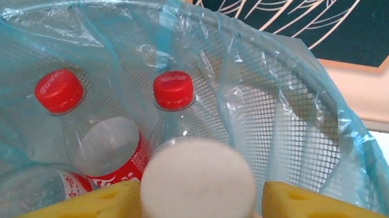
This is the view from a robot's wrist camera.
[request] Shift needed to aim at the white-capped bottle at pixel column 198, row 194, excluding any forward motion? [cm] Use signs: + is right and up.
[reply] [-0.1, 1.1]
